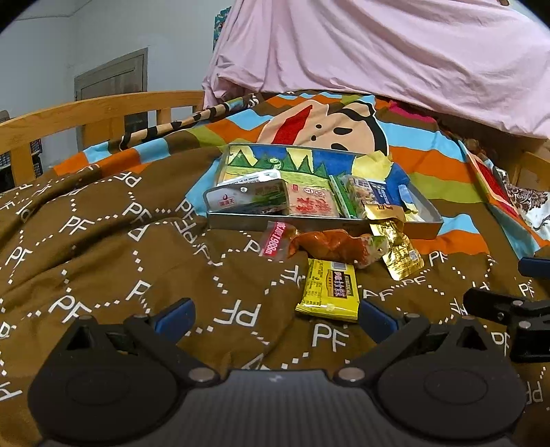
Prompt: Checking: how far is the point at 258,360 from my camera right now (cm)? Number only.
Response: 15.5

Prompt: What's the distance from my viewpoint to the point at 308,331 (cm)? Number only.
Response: 18.6

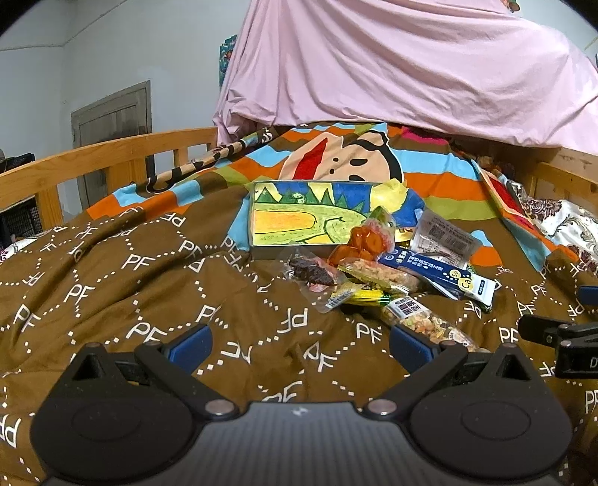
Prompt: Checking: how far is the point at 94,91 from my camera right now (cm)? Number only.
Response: 123.2

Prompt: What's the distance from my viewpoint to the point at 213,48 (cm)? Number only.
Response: 102.1

